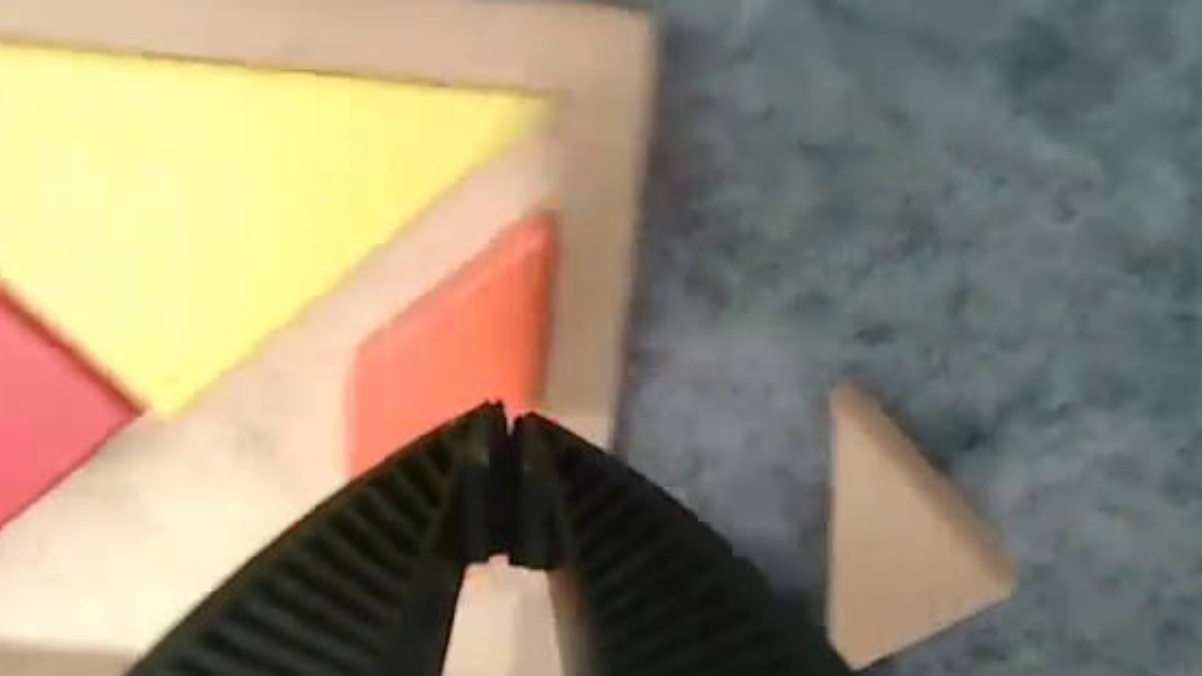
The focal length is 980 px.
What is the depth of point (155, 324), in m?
0.127
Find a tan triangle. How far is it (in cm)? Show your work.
Position in the image: (905, 529)
Edges: (831, 424), (938, 631)
Size in pixels = √((938 - 831)² + (631 - 424)²) = 233 px
True size ≈ 3.2 cm
Distance from the camera = focal length · true size / size in pixels = 980 · 3.2 / 233 = 13.5 cm
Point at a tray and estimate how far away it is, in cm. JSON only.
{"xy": [616, 192], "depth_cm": 12.0}
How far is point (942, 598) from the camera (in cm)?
13.5
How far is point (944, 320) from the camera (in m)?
0.134
